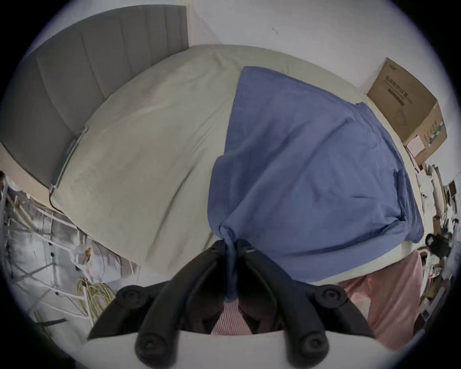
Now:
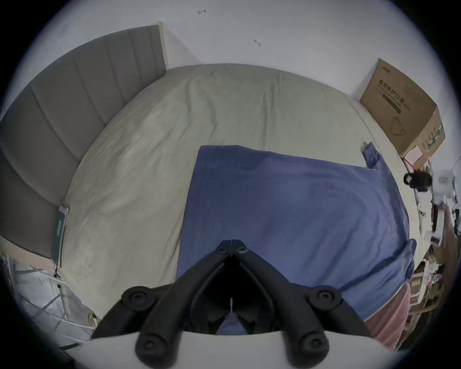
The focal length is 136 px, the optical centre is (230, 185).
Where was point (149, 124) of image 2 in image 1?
[183, 70]
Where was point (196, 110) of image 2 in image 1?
[225, 65]
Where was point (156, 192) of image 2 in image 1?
[194, 99]
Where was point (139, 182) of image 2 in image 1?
[175, 96]
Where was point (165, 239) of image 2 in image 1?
[200, 124]
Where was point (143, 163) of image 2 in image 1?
[180, 87]
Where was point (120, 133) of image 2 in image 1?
[153, 76]
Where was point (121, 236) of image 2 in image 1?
[149, 129]
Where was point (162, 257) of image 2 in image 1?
[195, 137]
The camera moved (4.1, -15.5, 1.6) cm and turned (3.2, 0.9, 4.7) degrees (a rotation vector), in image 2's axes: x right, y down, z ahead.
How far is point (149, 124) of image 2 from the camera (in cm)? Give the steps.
In image 1: (183, 70)
Lens distortion: too large to triangulate
Estimated depth ≈ 30.1 cm
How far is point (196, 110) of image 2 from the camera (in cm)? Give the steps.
In image 1: (225, 65)
Lens distortion: too large to triangulate
Estimated depth ≈ 32.5 cm
